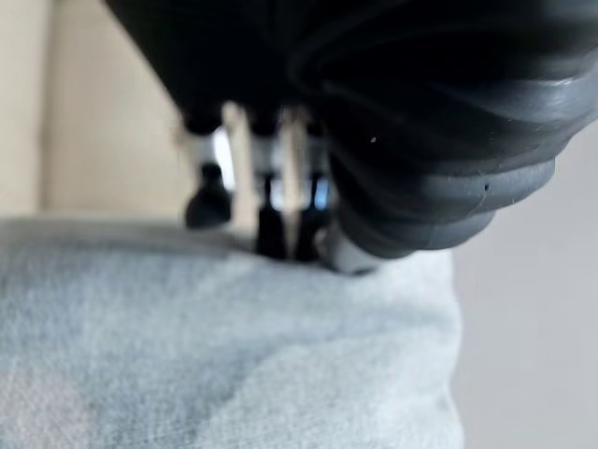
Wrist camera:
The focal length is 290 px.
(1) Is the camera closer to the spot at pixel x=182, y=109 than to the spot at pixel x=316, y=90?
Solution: No.
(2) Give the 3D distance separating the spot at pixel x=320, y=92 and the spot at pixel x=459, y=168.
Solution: That's roughly 3.4 cm.
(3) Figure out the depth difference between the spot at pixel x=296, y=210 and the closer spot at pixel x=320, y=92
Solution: Approximately 5.4 cm.
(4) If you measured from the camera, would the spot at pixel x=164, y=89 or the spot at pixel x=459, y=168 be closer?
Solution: That would be the spot at pixel x=459, y=168.
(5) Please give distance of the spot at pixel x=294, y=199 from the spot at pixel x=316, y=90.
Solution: Close to 5.7 cm.
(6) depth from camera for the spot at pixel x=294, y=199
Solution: Depth: 12.1 cm.
